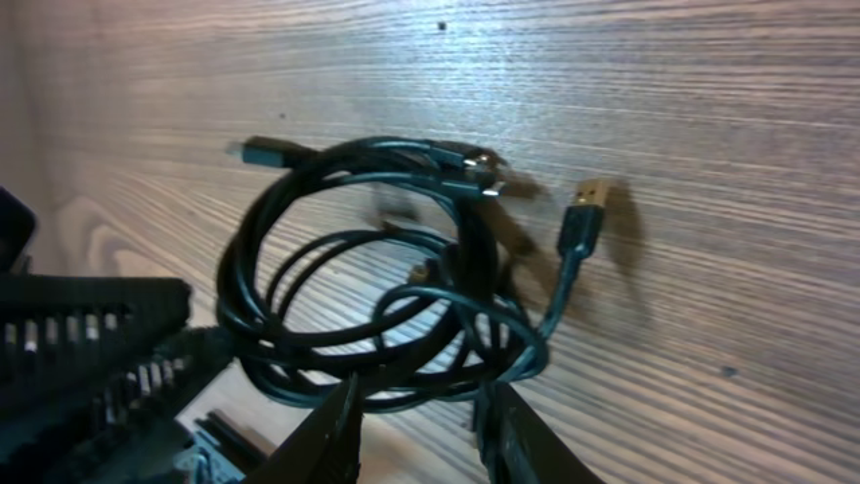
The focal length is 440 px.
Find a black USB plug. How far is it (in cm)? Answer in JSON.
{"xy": [583, 214], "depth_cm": 16.3}
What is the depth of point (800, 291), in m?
0.15
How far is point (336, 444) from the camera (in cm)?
7.1
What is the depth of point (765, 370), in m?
0.16
